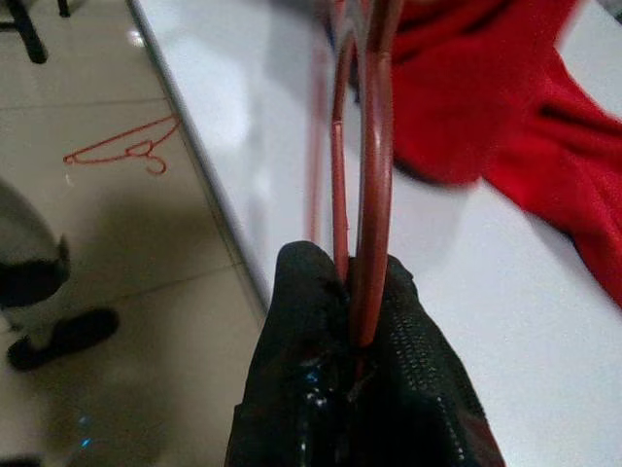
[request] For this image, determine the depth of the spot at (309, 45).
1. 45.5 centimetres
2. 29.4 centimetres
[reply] 2. 29.4 centimetres
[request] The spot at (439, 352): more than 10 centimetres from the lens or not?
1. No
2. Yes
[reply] 1. No
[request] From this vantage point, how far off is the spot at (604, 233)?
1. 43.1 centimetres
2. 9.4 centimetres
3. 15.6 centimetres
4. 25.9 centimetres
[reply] 4. 25.9 centimetres
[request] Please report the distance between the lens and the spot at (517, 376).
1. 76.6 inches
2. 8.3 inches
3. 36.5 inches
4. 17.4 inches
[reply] 2. 8.3 inches
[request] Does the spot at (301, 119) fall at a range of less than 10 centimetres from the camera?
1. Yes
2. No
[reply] 2. No
